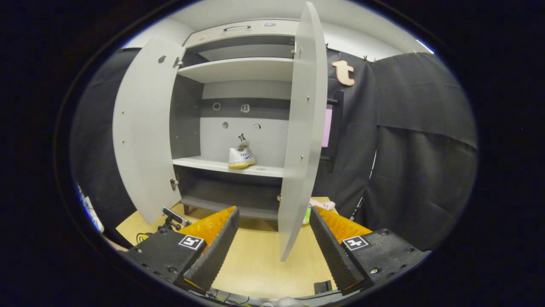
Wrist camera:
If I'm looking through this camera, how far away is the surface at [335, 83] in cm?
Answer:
approximately 80.7 centimeters
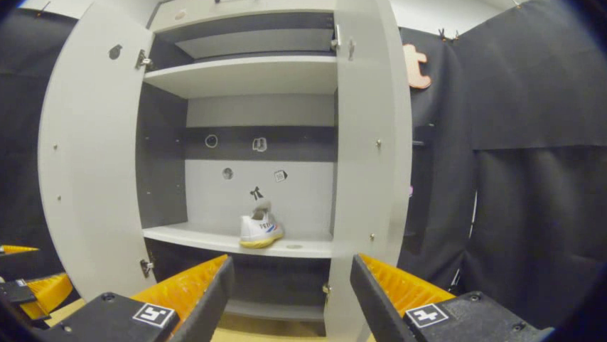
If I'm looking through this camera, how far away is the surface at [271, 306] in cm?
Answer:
approximately 47.6 centimeters
